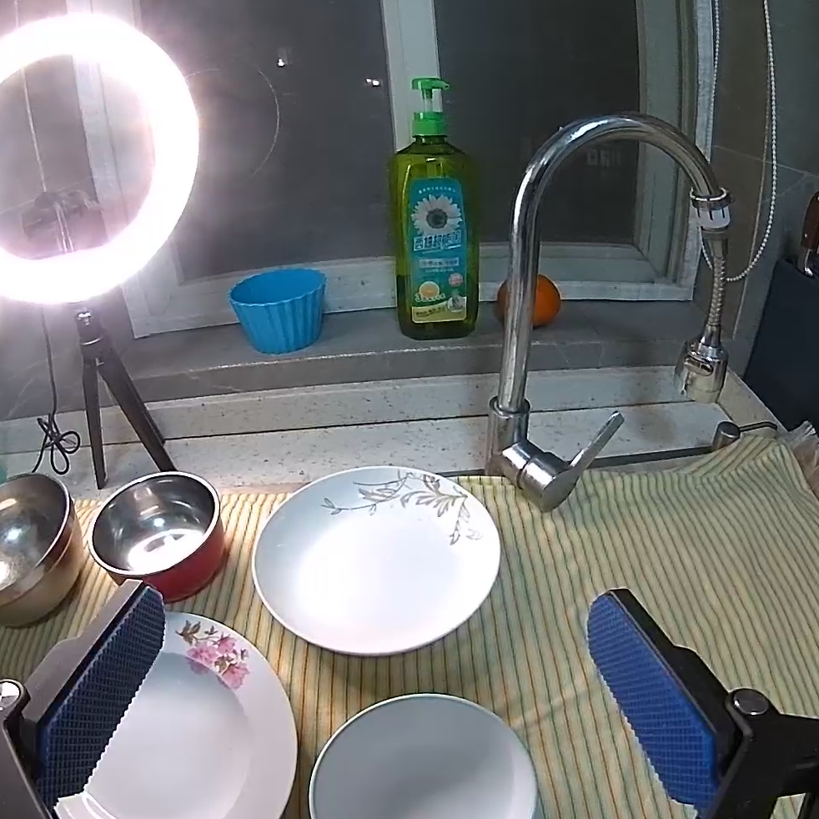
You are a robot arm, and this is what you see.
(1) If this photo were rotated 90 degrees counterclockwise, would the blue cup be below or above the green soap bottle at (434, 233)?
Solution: Below
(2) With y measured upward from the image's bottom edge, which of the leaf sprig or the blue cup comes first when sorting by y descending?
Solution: The blue cup
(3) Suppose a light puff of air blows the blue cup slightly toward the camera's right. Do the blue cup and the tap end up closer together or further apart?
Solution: Closer together
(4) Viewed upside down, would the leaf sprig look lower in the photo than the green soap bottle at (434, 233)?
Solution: No
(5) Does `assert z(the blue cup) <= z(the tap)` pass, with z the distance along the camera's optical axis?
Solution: No
